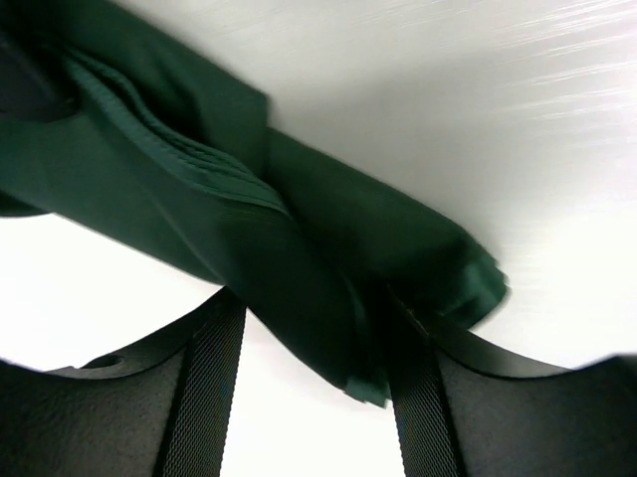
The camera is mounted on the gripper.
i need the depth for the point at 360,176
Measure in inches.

5.0

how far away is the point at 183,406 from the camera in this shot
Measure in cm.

8.0

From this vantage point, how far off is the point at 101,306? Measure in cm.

22.2

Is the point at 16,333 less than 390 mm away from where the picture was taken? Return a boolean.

true

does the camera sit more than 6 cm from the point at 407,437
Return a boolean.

true

